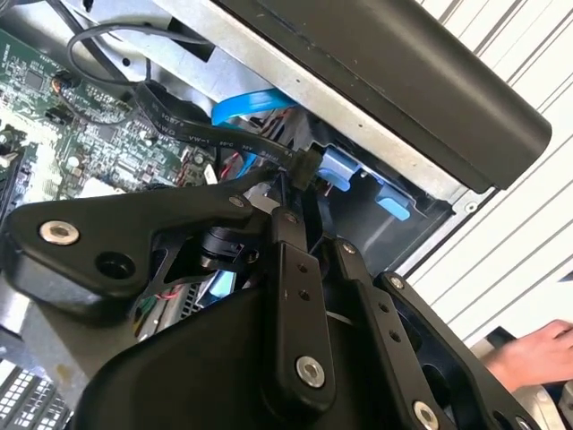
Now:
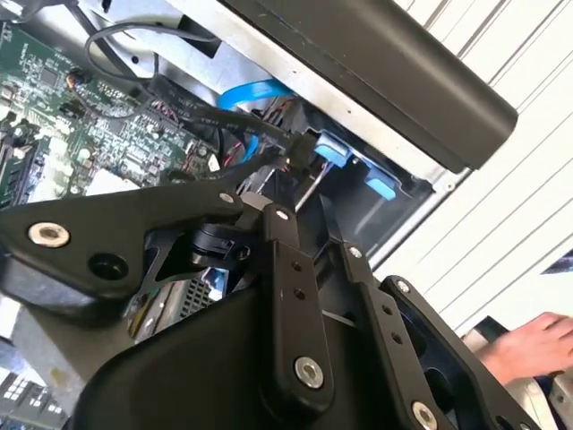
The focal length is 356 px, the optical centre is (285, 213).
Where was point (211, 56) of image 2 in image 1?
[205, 60]
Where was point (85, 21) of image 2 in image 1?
[71, 20]
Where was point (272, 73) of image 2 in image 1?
[273, 82]
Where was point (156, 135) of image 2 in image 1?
[149, 142]
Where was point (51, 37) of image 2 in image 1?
[35, 37]
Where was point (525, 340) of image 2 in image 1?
[534, 348]
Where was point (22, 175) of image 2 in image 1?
[8, 183]
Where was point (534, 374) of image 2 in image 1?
[542, 382]
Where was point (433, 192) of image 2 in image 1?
[453, 213]
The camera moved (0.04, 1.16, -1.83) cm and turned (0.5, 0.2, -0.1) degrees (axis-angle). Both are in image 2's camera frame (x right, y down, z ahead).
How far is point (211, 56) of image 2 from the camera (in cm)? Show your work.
Same point in image 1: (205, 60)
Lens distortion: small
Without the rotation = (205, 60) rotated by (-0.5, -0.2, 0.1) degrees = (204, 63)
Parallax in x = 204 − 211 = -7 px, too small to triangulate
Depth ≈ 20.5 cm
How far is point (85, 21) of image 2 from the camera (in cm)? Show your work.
Same point in image 1: (71, 20)
Lens distortion: small
Without the rotation = (71, 20) rotated by (-0.5, -0.2, 0.1) degrees = (71, 23)
Parallax in x = 71 − 85 = -14 px
Pixels from centre = 71 − 285 = -214 px
Depth = (focal length × move right − pixels from centre × move ahead) / parallax = (356 × 0.04 − (-214) × (-1.83)) / (-14) = (14.24 − 391.62) / (-14) = -377.38 / (-14) = 27.0 cm
